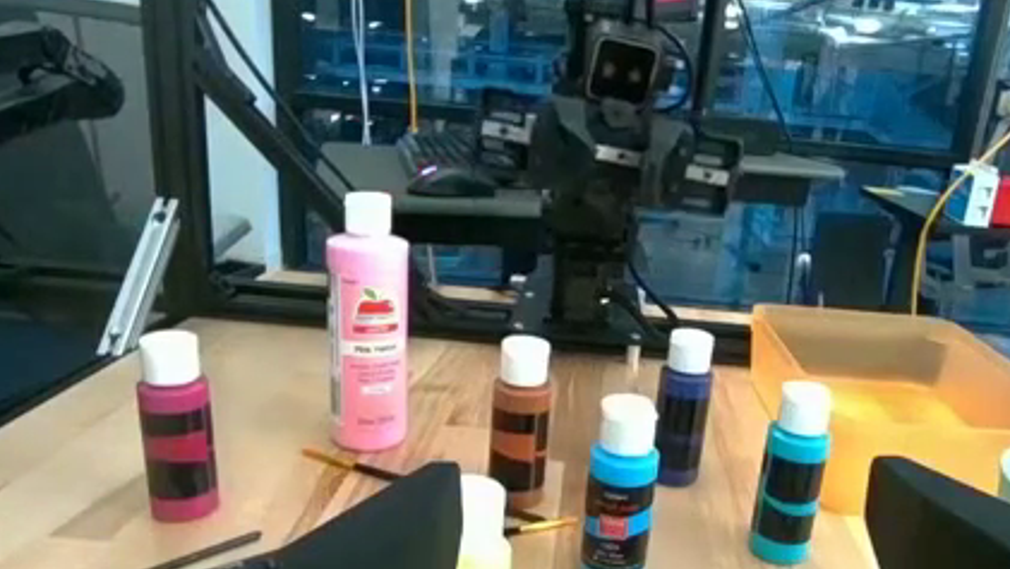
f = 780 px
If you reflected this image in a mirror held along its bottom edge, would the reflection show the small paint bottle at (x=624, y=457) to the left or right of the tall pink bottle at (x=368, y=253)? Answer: right
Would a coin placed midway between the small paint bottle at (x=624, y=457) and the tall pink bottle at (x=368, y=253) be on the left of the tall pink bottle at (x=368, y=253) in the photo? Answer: no
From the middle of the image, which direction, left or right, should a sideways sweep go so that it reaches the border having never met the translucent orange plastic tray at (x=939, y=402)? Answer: left
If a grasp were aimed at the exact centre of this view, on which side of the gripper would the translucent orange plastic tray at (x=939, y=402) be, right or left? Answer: right
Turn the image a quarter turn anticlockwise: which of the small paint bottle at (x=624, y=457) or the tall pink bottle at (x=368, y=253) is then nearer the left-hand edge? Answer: the tall pink bottle
